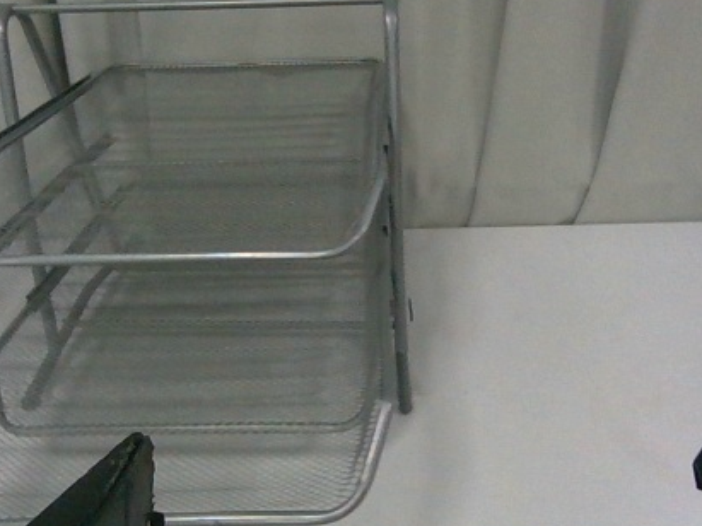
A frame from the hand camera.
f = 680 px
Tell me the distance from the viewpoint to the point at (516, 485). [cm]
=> 42.4 cm
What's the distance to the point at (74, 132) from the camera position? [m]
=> 0.536 m
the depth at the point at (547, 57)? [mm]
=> 627 mm
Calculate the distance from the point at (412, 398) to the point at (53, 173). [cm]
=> 31.5 cm
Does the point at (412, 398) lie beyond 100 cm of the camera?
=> No
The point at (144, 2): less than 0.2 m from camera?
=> No
